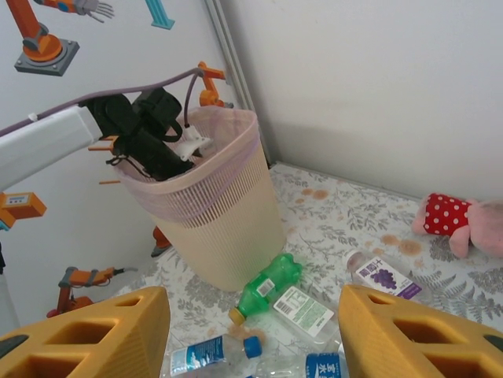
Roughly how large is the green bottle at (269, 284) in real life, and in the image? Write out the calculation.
True size ≈ 15.2 cm
Edges: (232, 319), (294, 262)
Apparent size = sqrt((294 - 232)^2 + (319 - 262)^2) = 84 px
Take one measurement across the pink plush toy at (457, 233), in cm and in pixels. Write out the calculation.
True size ≈ 9.9 cm
Edges: (455, 255), (461, 200)
Apparent size = sqrt((461 - 455)^2 + (255 - 200)^2) = 55 px
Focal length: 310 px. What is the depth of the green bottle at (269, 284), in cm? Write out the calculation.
Depth = focal length * true size / apparent size = 310 * 15.2 / 84 = 56.1 cm
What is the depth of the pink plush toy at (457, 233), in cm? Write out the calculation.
Depth = focal length * true size / apparent size = 310 * 9.9 / 55 = 55.8 cm
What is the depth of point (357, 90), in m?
0.682
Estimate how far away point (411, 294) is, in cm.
47.3
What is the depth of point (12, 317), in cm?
41.1
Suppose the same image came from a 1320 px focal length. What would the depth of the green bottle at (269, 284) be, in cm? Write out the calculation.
Depth = focal length * true size / apparent size = 1320 * 15.2 / 84 = 238.9 cm
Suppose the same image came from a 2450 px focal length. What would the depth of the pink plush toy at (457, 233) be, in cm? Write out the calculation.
Depth = focal length * true size / apparent size = 2450 * 9.9 / 55 = 441.0 cm
